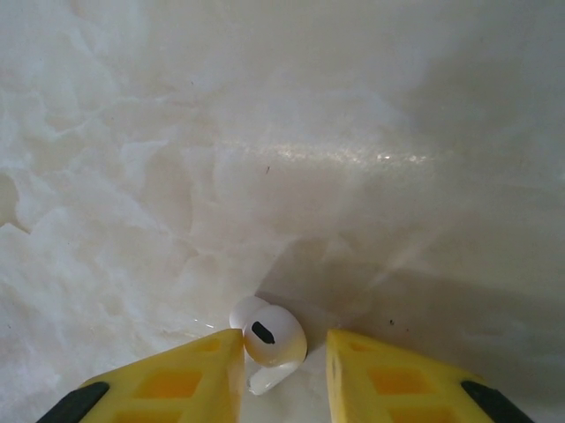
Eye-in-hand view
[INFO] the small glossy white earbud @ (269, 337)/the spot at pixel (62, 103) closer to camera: small glossy white earbud @ (269, 337)
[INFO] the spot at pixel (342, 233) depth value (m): 0.085
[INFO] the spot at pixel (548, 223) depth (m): 0.065
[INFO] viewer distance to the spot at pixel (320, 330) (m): 0.094
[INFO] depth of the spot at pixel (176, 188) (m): 0.106
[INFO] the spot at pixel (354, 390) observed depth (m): 0.062
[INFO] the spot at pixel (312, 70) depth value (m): 0.079
